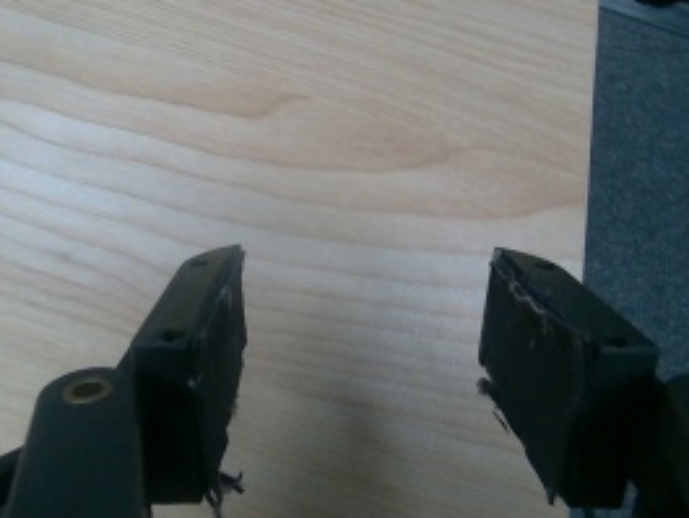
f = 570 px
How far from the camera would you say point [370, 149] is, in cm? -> 16.7
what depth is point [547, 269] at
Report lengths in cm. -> 9.6
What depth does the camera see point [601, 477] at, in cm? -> 7.7
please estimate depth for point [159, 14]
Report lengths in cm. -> 17.5
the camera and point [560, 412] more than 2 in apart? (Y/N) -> Y.
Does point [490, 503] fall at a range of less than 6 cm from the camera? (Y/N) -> N.
